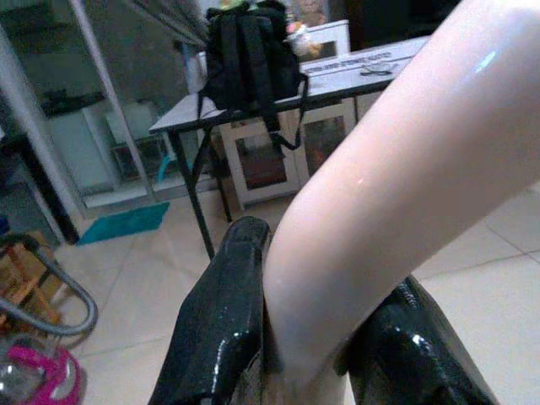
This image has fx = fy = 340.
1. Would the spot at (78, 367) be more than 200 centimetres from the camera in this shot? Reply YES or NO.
NO.
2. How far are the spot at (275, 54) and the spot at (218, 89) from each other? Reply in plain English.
Around 19.2 centimetres, point to point.
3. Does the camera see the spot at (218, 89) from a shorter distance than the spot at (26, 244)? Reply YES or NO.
YES.
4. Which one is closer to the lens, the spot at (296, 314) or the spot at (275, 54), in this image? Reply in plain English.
I'd say the spot at (296, 314).
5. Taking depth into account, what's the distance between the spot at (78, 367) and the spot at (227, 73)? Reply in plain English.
Around 97.3 centimetres, point to point.
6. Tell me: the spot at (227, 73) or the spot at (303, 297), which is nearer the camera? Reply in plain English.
The spot at (303, 297) is nearer the lens.
